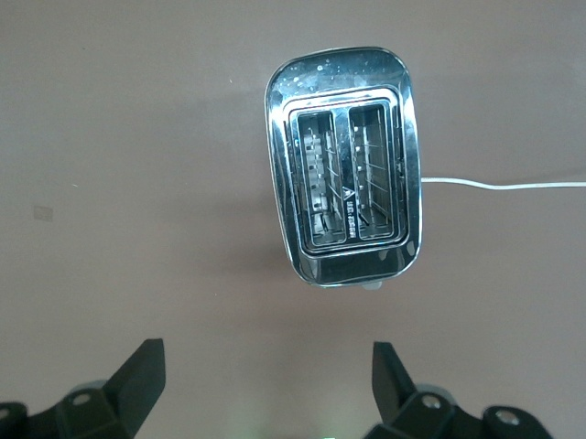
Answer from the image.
[request] Check whether the distance from the camera to the spot at 21,30 is below 79 cm. Return a boolean.
[reply] True
[request] How far is the spot at 498,93 from me, looking through this camera (centimeters)?
[reply] Approximately 52.7 cm
[request] Let me check the distance from the spot at 408,18 to the spot at 85,380. [centimeters]
[reply] Approximately 79.6 cm
[request] What's the camera depth reading for the spot at 25,286 (centimeters)?
[reply] Approximately 58.5 cm
[request] The spot at 498,93 from the spot at 21,30, distance (centimeters)?
[reply] Approximately 70.0 cm
[request] farther from camera: the spot at 504,65 than the spot at 85,380? Return a boolean.
[reply] False
[request] Under 70 cm from the camera, the spot at 213,17? Return a boolean.
[reply] True
[request] Depth estimate for the spot at 408,18, please. [centimeters]
[reply] Approximately 50.3 cm
